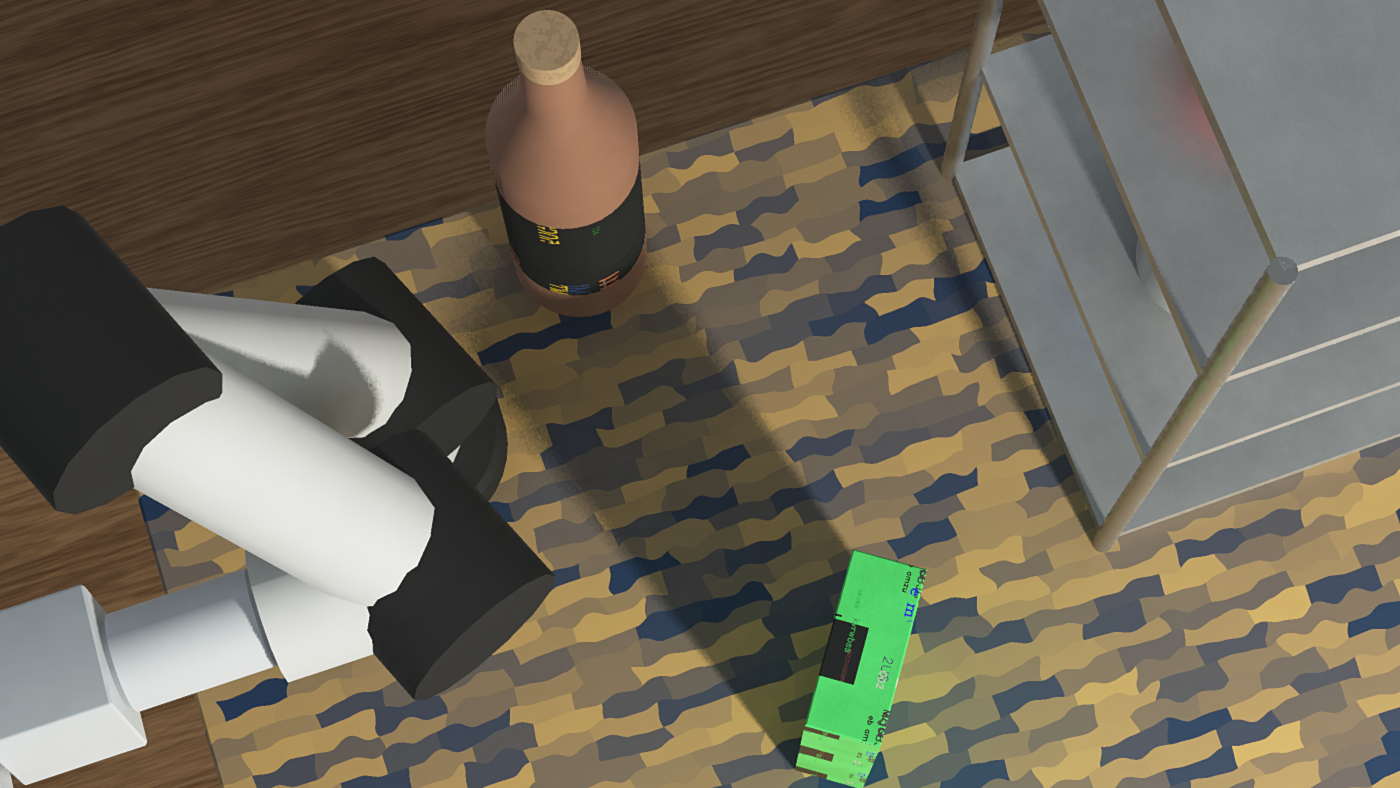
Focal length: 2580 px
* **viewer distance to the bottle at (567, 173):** 1.26 m
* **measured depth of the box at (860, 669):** 1.23 m
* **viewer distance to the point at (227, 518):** 1.04 m
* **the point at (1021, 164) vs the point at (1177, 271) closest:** The point at (1177, 271)
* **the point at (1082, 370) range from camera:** 1.44 m
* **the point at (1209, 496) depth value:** 1.42 m
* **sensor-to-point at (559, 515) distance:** 1.42 m
